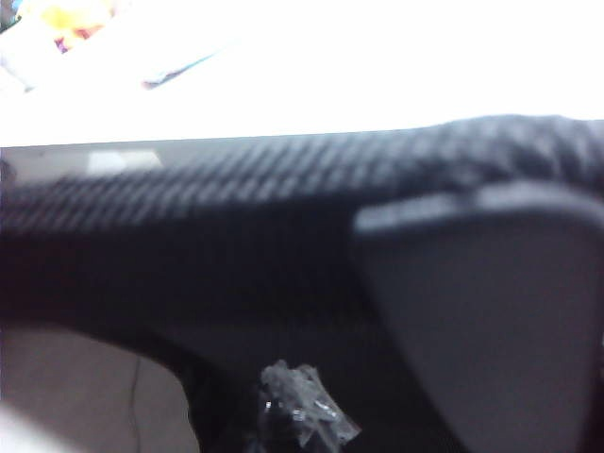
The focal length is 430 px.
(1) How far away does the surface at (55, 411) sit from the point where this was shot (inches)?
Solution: roughly 51.2 in
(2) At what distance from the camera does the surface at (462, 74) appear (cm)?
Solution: roughly 47.5 cm
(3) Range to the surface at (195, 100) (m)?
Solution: roughly 0.695 m
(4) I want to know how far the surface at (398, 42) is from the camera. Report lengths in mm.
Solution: roughly 576 mm
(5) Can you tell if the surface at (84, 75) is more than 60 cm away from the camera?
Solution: yep
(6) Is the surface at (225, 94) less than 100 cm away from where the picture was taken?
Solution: yep
